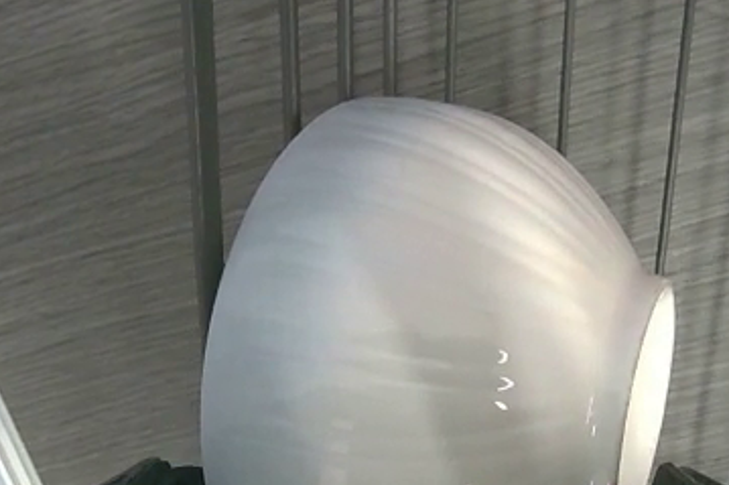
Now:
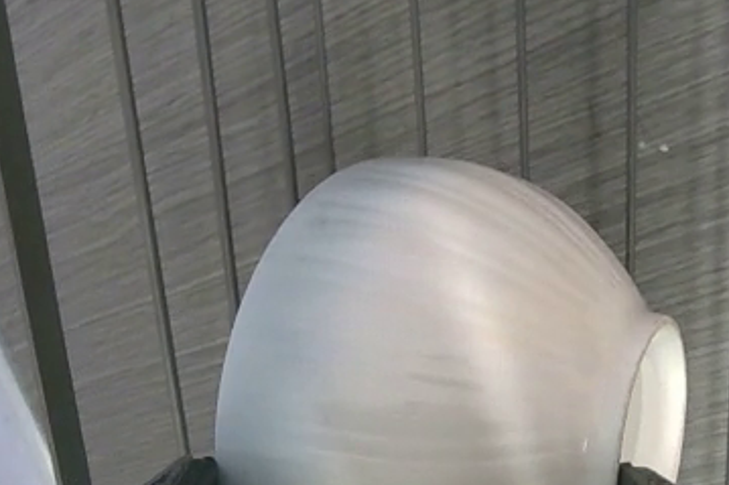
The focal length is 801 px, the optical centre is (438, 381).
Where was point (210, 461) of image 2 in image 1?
on the gripper
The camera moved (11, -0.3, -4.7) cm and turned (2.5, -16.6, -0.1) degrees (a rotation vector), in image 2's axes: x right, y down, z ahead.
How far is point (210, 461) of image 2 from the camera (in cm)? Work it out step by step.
Match in image 1: it moves with the camera, so can't triangulate
Estimated depth ≈ 14.1 cm
